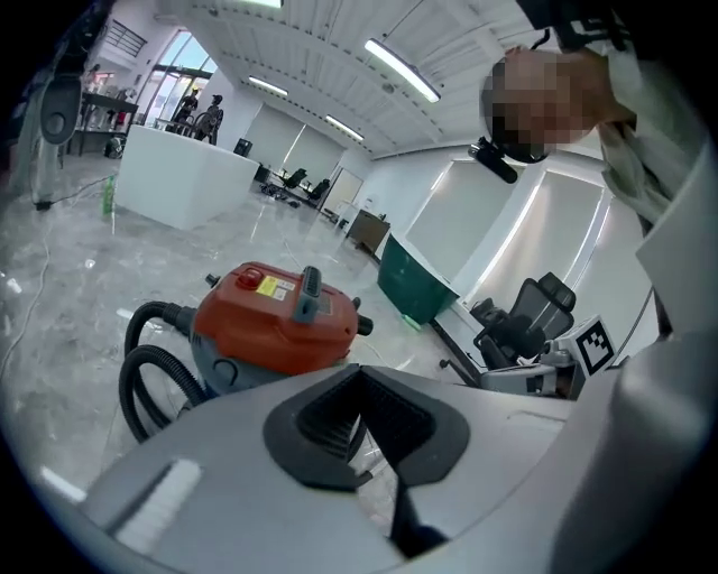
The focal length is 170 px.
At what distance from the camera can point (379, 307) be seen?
1.570 m

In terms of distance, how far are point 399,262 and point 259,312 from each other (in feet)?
5.742

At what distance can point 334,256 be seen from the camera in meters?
2.157

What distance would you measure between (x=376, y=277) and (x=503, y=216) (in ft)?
6.016

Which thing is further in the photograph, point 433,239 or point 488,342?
point 433,239

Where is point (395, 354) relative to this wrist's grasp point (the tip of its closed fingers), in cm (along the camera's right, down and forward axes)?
(24.3, 42.2, 95.7)

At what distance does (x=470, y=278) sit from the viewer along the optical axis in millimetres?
1795

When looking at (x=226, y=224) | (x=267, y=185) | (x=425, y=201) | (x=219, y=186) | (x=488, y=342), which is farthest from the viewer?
(x=267, y=185)

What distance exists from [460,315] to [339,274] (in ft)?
4.611

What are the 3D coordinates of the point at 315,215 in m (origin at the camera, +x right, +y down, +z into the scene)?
(-1.149, -1.866, 4.338)

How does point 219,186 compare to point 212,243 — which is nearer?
point 212,243

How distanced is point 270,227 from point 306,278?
186.1cm

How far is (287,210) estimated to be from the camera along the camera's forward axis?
119.97 inches

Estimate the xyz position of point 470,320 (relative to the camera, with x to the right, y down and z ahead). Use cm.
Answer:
(119.4, 38.3, 157.8)

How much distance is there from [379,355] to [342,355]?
75.4 cm

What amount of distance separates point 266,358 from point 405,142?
17.329 ft

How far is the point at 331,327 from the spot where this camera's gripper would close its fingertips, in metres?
0.163

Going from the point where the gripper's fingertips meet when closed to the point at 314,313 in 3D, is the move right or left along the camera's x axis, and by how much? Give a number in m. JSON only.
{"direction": "left", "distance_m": 0.072}

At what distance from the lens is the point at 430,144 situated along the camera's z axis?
2890 mm

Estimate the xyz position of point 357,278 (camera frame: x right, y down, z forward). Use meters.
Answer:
(-0.008, -0.063, 1.909)

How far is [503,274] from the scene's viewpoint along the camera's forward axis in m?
1.599

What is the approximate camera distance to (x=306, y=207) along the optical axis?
474.4 centimetres

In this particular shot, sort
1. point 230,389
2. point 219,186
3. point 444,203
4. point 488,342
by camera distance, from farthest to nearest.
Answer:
point 444,203, point 219,186, point 488,342, point 230,389

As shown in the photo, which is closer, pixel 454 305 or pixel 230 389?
pixel 230 389

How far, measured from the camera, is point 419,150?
341.0 centimetres

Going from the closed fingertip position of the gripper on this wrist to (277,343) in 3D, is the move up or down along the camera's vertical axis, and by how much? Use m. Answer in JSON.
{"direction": "down", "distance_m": 0.031}

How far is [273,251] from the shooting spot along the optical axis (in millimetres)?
1316
